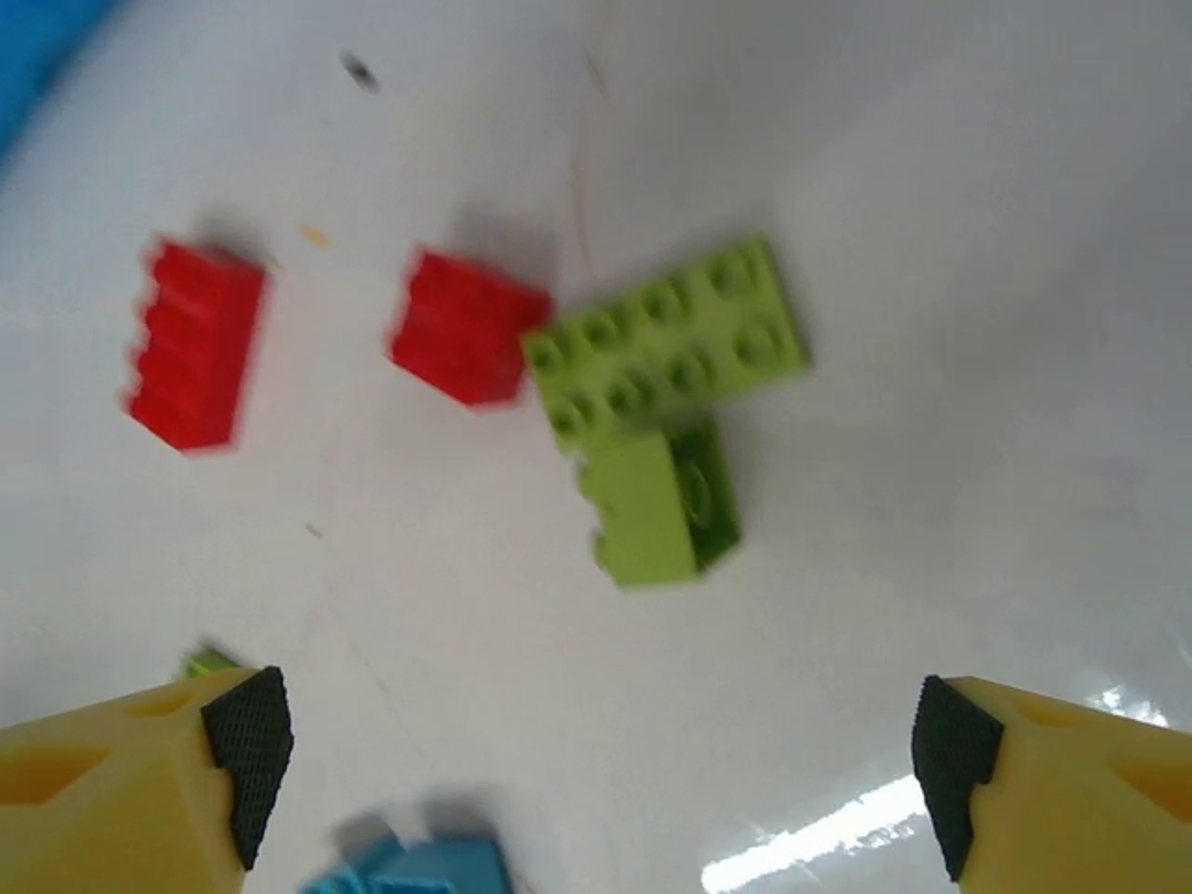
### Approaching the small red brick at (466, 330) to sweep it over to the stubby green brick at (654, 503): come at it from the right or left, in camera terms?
left

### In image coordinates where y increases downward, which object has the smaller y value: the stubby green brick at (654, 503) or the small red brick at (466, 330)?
the small red brick

